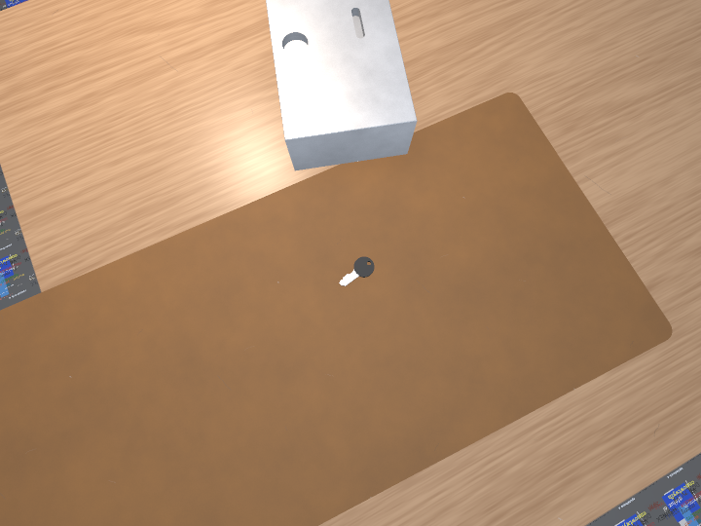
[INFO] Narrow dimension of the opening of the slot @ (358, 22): 0.008 m
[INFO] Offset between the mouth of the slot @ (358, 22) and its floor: 0.009 m
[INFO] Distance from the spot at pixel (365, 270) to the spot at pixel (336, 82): 0.172 m
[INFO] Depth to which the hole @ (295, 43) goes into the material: 0.009 m
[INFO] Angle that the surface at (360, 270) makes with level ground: 2 deg
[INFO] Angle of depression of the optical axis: 77 deg
